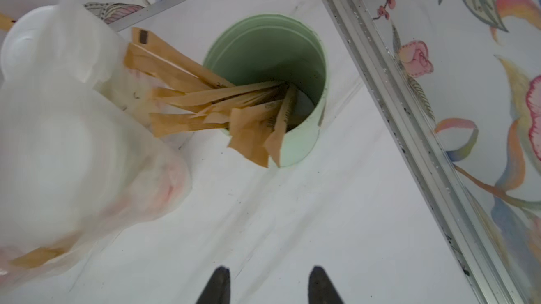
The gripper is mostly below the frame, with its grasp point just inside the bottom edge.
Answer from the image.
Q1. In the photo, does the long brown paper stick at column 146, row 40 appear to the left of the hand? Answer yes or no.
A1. yes

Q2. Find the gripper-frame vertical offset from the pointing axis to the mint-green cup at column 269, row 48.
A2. 31 mm up

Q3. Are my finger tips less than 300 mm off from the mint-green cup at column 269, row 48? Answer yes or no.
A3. yes

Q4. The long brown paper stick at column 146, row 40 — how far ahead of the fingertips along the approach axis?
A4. 125 mm

